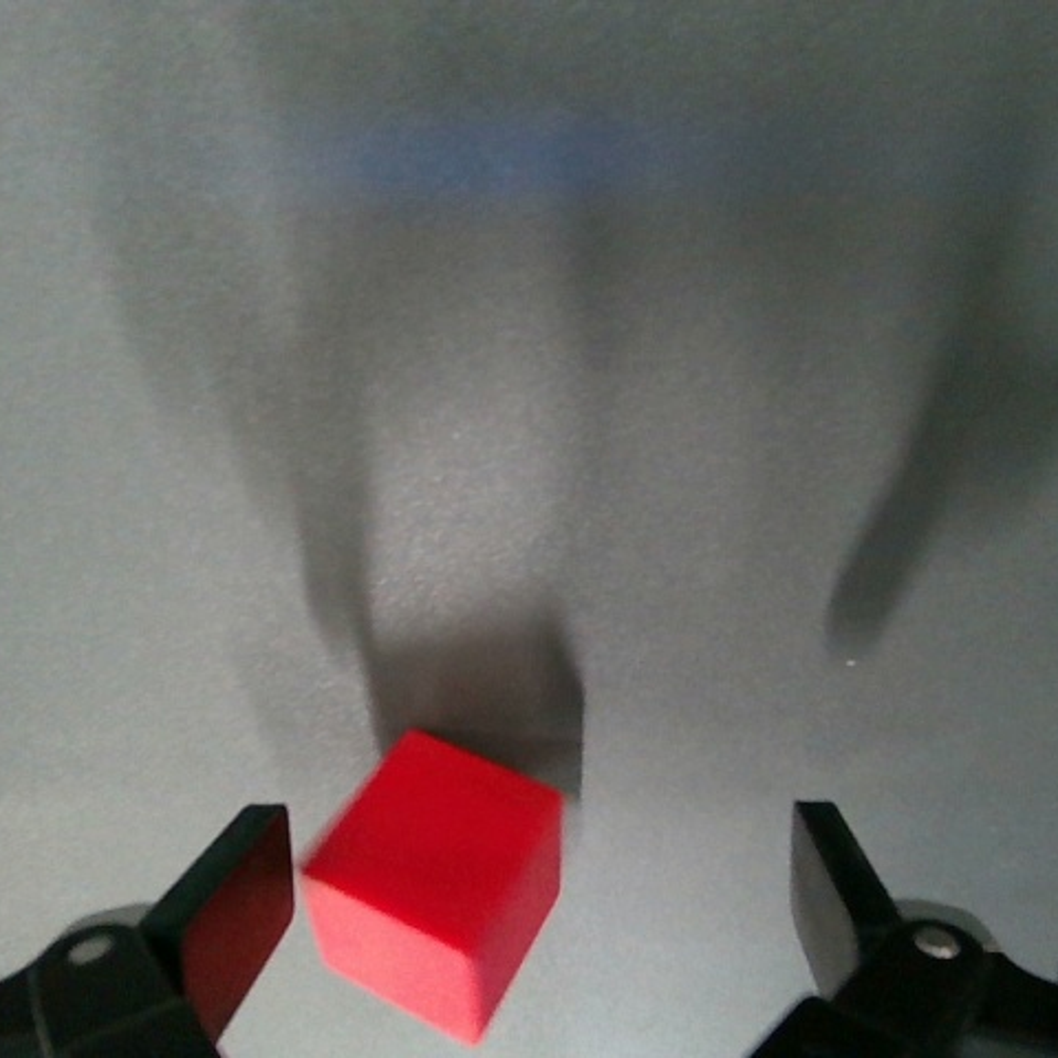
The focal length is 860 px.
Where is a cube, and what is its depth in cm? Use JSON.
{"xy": [433, 882], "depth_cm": 13.9}
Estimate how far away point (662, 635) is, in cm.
15.3
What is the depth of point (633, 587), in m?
0.147
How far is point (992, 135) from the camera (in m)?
0.104
